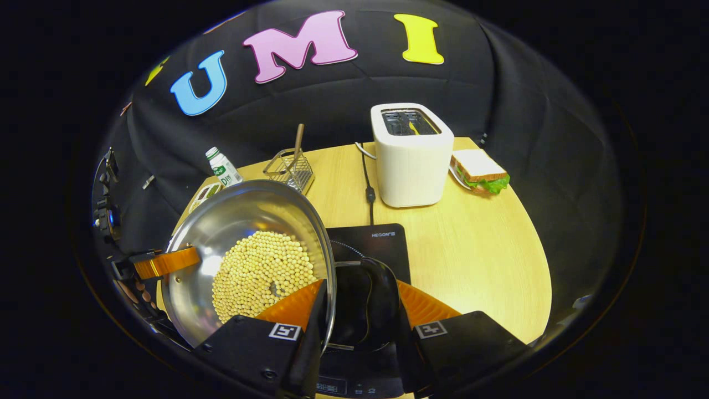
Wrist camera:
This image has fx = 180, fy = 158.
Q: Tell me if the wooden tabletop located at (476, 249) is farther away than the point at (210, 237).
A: yes
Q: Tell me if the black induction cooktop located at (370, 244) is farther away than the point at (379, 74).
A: no
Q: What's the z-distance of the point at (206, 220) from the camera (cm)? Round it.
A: Maybe 19 centimeters.
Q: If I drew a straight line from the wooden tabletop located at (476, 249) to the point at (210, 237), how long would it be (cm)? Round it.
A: Just about 44 centimeters.
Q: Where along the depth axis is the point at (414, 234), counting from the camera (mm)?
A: Around 302 millimeters.
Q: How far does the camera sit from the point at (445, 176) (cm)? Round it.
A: About 28 centimeters from the camera.
